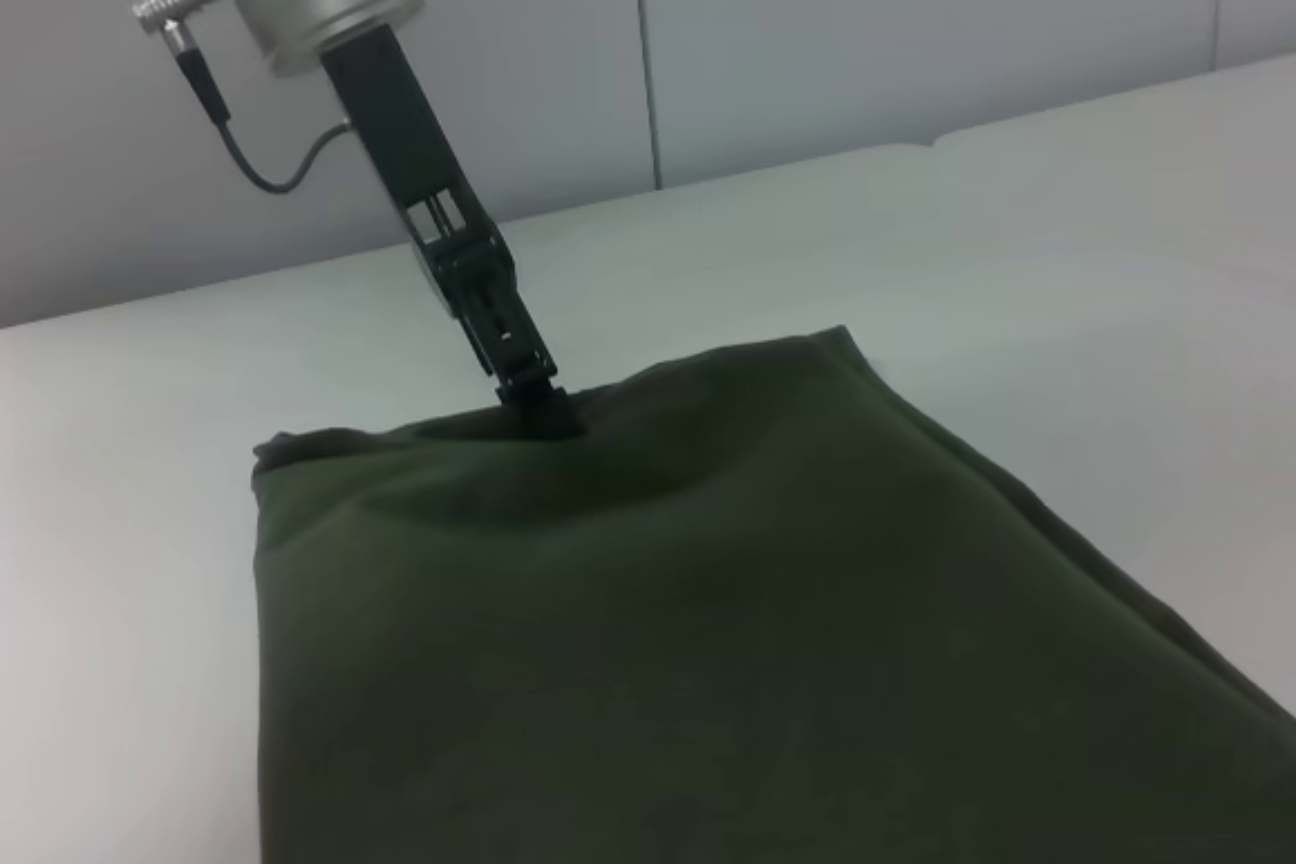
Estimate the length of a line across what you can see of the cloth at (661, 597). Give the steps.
True span ≈ 26.0 cm
Edges: (260, 597), (1149, 597)
Apparent span = 1149 - 260 = 889 px
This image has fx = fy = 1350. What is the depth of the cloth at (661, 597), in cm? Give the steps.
Distance from the camera = focal length × true span / apparent span = 1350 × 26.0 / 889 = 39.5 cm
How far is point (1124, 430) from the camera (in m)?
0.465
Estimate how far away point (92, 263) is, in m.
0.750
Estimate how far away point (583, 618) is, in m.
0.384
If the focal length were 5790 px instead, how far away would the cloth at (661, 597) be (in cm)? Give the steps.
Distance from the camera = focal length × true span / apparent span = 5790 × 26.0 / 889 = 169.3 cm
